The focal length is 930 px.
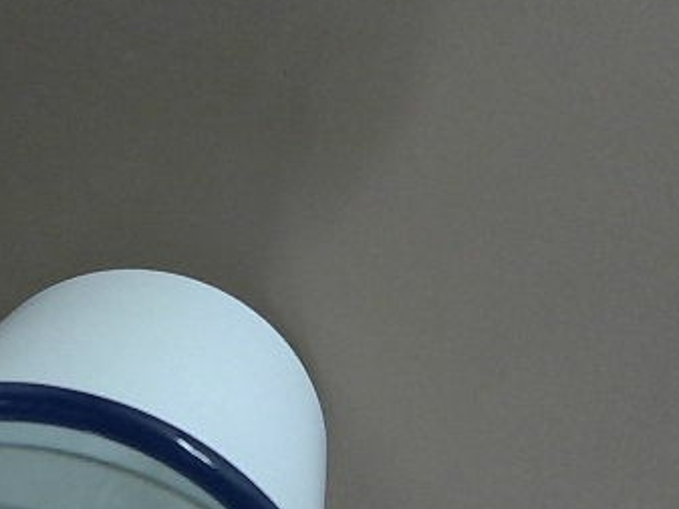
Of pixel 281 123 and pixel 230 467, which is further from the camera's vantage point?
pixel 281 123

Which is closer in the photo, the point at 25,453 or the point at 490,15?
the point at 25,453

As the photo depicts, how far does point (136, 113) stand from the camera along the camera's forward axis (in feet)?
0.807

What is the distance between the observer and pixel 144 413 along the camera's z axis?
0.497ft

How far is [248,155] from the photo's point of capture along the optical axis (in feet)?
0.807

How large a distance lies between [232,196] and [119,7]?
2.25 inches

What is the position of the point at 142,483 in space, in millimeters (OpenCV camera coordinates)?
(-32, 37, 148)

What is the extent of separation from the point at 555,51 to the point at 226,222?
3.71 inches

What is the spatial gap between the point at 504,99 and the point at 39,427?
145 mm

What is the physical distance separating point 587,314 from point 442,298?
0.123 feet

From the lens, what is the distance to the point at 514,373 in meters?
0.250

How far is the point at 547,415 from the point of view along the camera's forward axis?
0.252m

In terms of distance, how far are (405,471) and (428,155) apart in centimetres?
8.6

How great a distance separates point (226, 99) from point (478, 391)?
10.2 cm

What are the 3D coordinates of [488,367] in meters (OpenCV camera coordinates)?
(0.040, 0.030, 0.251)

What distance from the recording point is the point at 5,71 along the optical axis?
247mm

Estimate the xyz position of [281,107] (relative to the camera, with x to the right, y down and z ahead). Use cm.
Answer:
(-1.5, -3.8, 24.4)

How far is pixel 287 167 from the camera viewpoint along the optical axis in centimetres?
24.6

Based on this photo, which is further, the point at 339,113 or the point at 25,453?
the point at 339,113

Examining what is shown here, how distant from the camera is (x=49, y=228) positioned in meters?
0.252

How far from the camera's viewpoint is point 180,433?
0.499 ft
